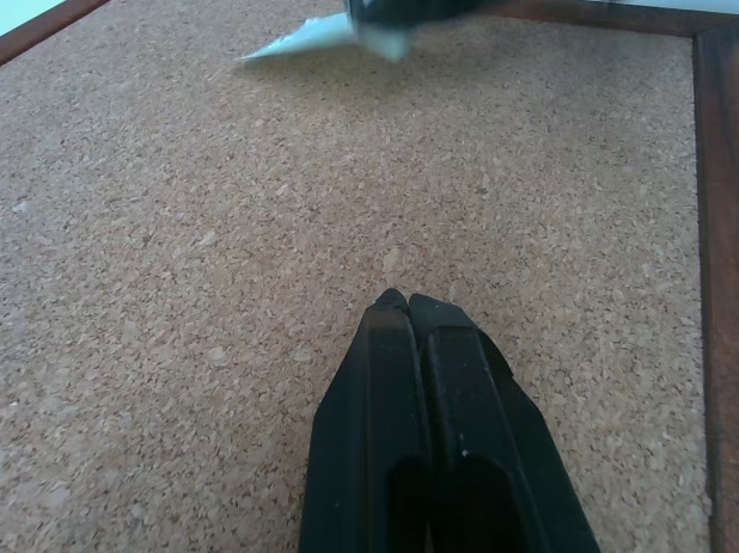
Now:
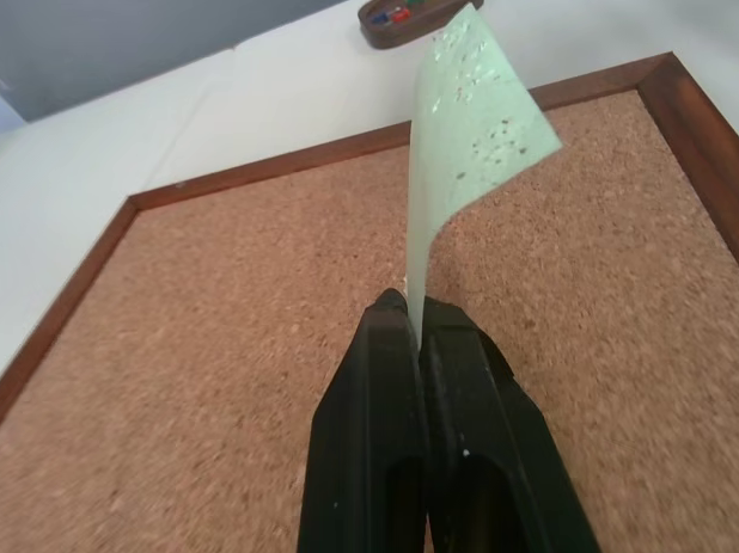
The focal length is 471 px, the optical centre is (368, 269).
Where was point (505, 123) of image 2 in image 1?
moved
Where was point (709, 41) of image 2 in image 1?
out of view
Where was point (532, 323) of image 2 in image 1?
[484, 195]
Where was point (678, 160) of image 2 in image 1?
[695, 111]
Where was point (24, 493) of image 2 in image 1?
out of view
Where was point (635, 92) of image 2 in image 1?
[690, 40]
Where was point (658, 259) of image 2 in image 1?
[629, 184]
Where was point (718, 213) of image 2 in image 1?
[706, 165]
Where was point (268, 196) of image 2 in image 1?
[283, 7]
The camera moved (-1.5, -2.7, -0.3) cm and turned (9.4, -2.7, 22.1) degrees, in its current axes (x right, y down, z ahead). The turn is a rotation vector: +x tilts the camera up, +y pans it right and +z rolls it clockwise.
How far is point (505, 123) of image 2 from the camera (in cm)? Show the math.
In image 1: it moved, so can't triangulate
Estimated depth ≈ 7.3 cm
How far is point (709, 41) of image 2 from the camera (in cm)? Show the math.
In image 1: out of view, so can't triangulate
Estimated depth ≈ 21.4 cm
